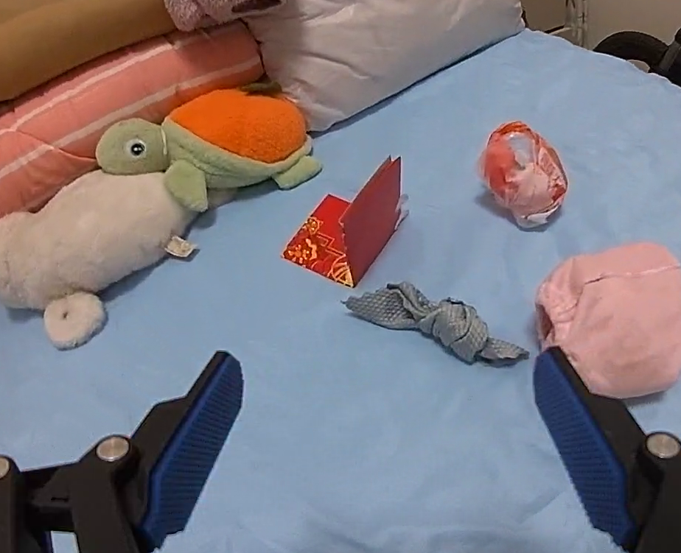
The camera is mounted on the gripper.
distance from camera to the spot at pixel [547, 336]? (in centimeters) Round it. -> About 29 cm.
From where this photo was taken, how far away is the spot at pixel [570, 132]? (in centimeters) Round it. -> About 47 cm.
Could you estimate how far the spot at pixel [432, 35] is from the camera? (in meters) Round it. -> About 0.56 m.
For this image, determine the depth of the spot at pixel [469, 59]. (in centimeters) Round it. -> About 64 cm.
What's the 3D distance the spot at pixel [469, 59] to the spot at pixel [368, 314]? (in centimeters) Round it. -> About 50 cm.
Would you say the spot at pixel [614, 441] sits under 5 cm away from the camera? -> No.
